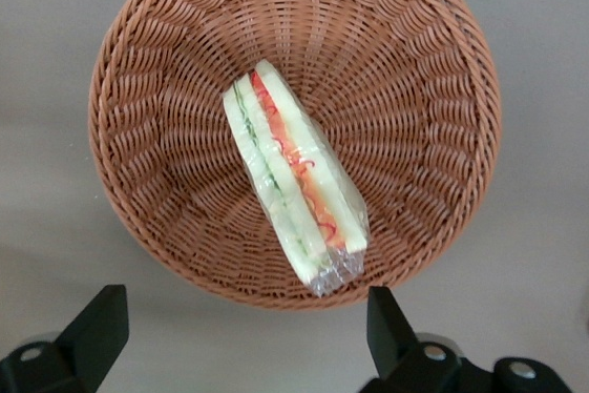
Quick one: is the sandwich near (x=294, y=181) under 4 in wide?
Yes
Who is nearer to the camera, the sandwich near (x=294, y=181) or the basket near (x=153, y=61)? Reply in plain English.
Between the sandwich near (x=294, y=181) and the basket near (x=153, y=61), the one closer to the camera is the sandwich.
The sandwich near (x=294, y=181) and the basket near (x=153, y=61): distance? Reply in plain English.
The real-world distance between the sandwich near (x=294, y=181) and the basket near (x=153, y=61) is approximately 140 mm.
